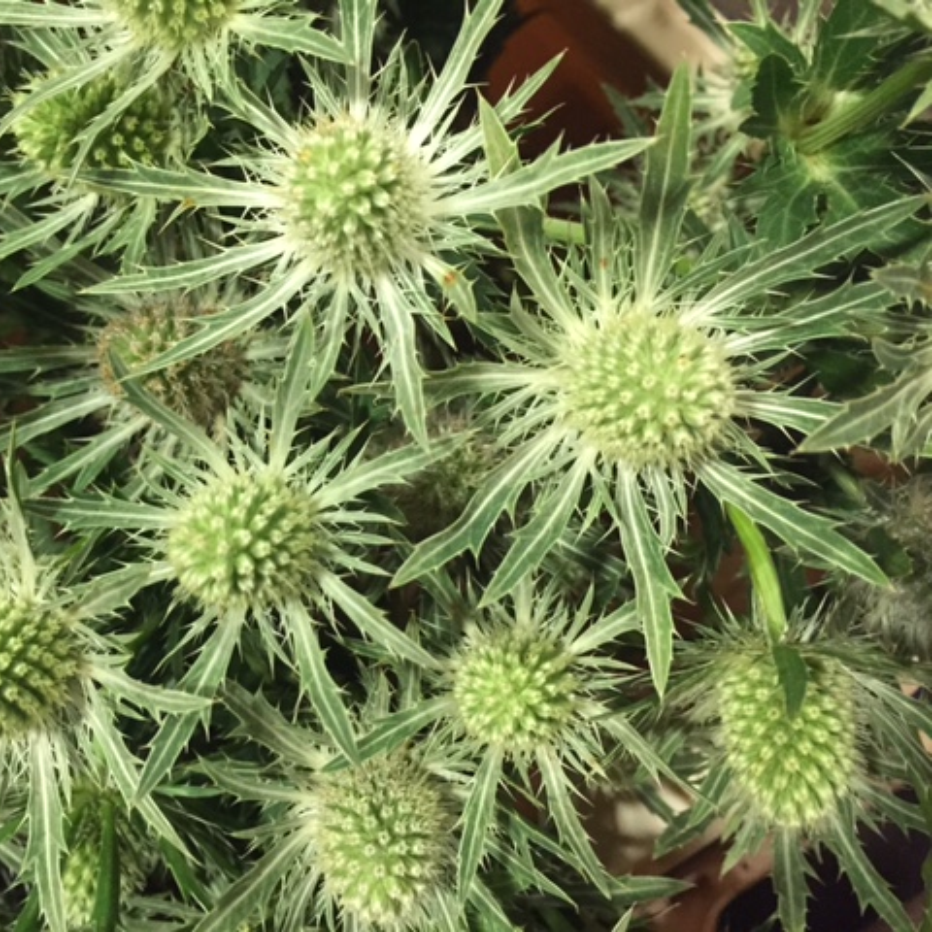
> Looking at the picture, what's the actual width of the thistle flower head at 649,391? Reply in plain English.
In reality, the thistle flower head at 649,391 is 2.4 cm wide.
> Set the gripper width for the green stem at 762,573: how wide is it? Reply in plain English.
The green stem at 762,573 measures 0.3 cm across.
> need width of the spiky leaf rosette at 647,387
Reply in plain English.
Side to side, the width of the spiky leaf rosette at 647,387 is about 7.4 cm.
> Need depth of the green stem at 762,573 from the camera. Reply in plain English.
The green stem at 762,573 appears at a camera distance of 20.8 cm.
